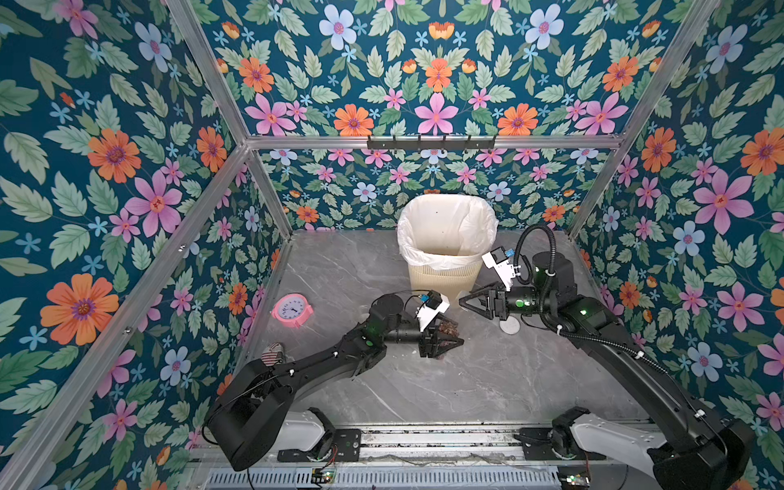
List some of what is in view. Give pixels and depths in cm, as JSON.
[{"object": "aluminium base rail", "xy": [390, 457], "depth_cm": 73.6}, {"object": "black hook rail", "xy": [393, 143], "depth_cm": 93.5}]
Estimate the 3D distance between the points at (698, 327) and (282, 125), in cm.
125.7
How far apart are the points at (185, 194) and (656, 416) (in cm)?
103.7
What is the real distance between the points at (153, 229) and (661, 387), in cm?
97.9
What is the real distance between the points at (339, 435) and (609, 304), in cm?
97.3
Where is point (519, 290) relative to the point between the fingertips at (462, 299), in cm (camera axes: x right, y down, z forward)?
10.7, -2.6, -6.1
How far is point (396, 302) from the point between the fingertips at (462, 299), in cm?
15.0
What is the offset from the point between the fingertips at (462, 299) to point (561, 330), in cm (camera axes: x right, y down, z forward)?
15.3, 3.7, -14.4
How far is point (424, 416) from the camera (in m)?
0.799
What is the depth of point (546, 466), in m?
0.726
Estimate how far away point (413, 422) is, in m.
0.803
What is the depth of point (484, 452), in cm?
74.5
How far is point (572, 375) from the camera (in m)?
0.864
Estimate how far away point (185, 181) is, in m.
0.736
